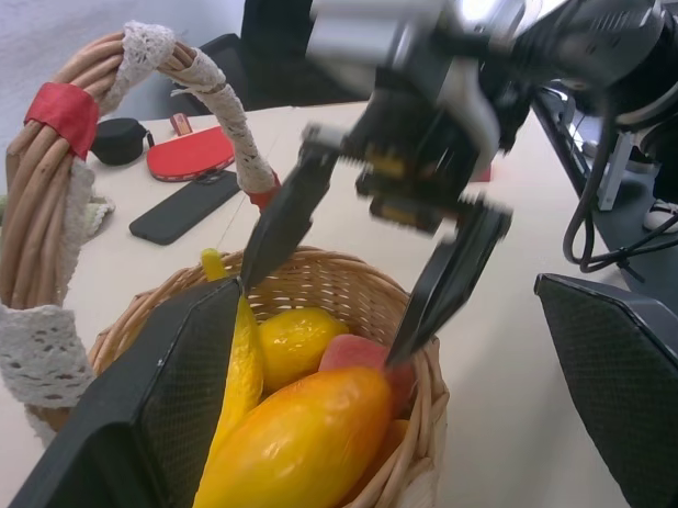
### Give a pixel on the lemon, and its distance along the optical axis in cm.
[295, 341], 27.6 centimetres

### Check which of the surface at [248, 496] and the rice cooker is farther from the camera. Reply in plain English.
I don't see the rice cooker anywhere in the frame.

